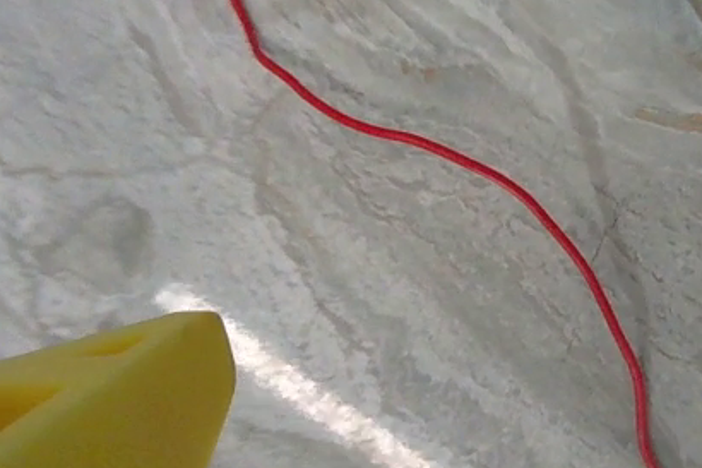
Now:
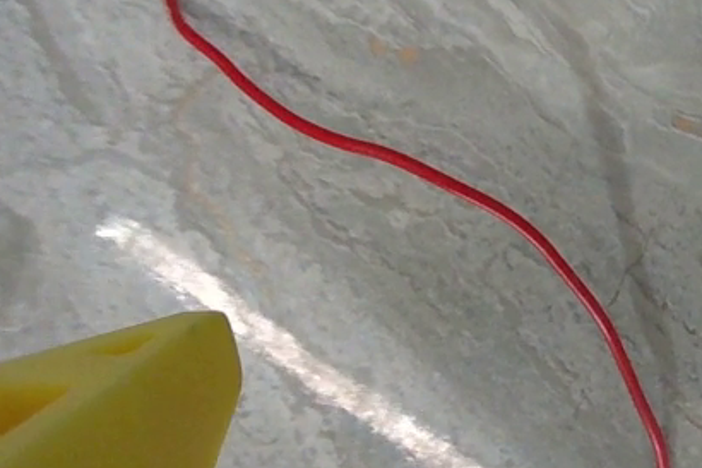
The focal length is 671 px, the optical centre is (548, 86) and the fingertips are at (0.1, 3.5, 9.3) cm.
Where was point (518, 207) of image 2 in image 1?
[520, 183]
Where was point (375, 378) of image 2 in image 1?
[409, 325]
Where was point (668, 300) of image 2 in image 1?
[639, 255]
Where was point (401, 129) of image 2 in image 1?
[425, 129]
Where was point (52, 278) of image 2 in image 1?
[162, 255]
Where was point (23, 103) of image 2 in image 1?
[143, 123]
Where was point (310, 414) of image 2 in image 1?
[359, 355]
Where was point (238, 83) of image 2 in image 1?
[304, 96]
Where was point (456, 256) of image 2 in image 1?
[470, 226]
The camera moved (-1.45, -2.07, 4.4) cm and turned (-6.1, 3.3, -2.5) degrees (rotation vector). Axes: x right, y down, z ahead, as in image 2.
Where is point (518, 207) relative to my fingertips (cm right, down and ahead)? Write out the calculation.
Match in image 1: (520, 183)
Lens distortion: small
With the camera's turn undone = (520, 183) rotated by (6.1, -3.3, 2.5) degrees = (479, 109)
Disparity in y = 109 - 207 = -98 px
Pixels from centre = 109 - 86 = 23 px
Depth = (focal length * move down - pixels from centre * move ahead) / disparity = (671 * (-2.07) - 23 * 4.4) / (-98) = (-1388.97 - 101.2) / (-98) = -1490.17 / (-98) = 15.2 cm
Right of the camera = (x - centre x) * depth / focal length = (518 - 548) * 15.2 / 671 = -0.7 cm
Down from the camera = (y - centre y) * depth / focal length = (207 - 86) * 15.2 / 671 = 2.7 cm
From the fingertips = (right, down, depth) - fingertips = (-0.7, 2.7, 15.2) - (0.1, 3.5, 9.3) = (-0.8, -0.8, 5.9) cm
If I closed now, would that point be between the fingertips? no
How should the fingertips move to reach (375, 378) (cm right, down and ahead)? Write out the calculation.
Match in image 1: (409, 325)
Lens distortion: small
With the camera's turn undone = (409, 325) rotated by (6.1, -3.3, 2.5) degrees = (364, 243)
Disparity in y = 243 - 378 = -135 px
Pixels from centre = 243 - 86 = 157 px
Depth = (focal length * move down - pixels from centre * move ahead) / disparity = (671 * (-2.07) - 157 * 4.4) / (-135) = (-1388.97 - 690.8) / (-135) = -2079.77 / (-135) = 15.4 cm
Right of the camera = (x - centre x) * depth / focal length = (375 - 548) * 15.4 / 671 = -4.0 cm
Down from the camera = (y - centre y) * depth / focal length = (378 - 86) * 15.4 / 671 = 6.7 cm
From the fingertips = (right, down, depth) - fingertips = (-4.0, 6.7, 15.4) - (0.1, 3.5, 9.3) = (-4.1, 3.2, 6.1) cm
If I closed now, would that point be between the fingertips? no
